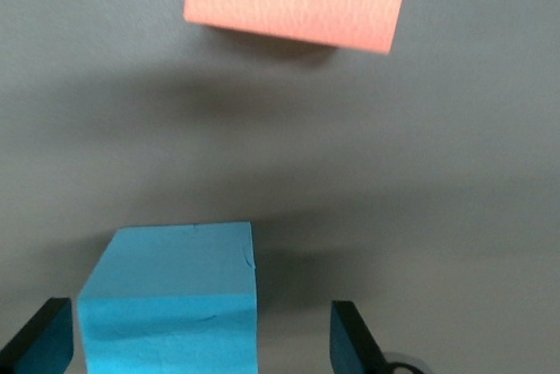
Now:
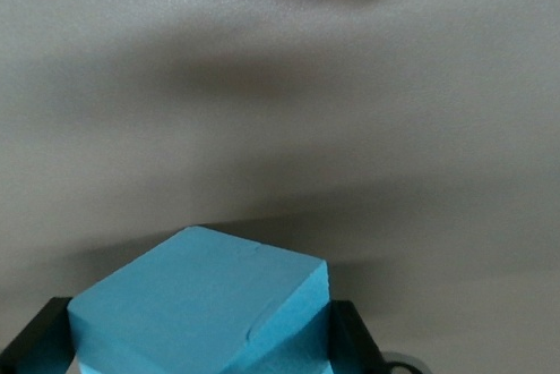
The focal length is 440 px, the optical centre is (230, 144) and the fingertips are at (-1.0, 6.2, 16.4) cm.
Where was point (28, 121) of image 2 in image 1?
[31, 145]
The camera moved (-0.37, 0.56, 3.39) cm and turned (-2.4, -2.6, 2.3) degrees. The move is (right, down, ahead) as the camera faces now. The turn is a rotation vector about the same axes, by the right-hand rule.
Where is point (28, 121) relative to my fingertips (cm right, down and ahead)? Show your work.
Match in image 1: (31, 145)
Lens distortion: small
With the camera's turn undone = (31, 145) rotated by (2.4, 2.6, -2.3) degrees = (54, 134)
Disparity in x = 54 - 28 = 26 px
Pixels from centre = 54 - 230 = -176 px
Depth = (focal length * move right - pixels from centre * move ahead) / disparity = (440 * (-0.37) - (-176) * 3.39) / 26 = (-162.8 - (-596.64)) / 26 = 433.84 / 26 = 16.7 cm
Right of the camera = (x - centre x) * depth / focal length = (28 - 230) * 16.7 / 440 = -7.7 cm
Down from the camera = (y - centre y) * depth / focal length = (121 - 144) * 16.7 / 440 = -0.9 cm
From the fingertips = (right, down, depth) - fingertips = (-7.7, -0.9, 16.7) - (-1.0, 6.2, 16.4) = (-6.7, -7.1, 0.3) cm
If I closed now, would that point be between the fingertips? no
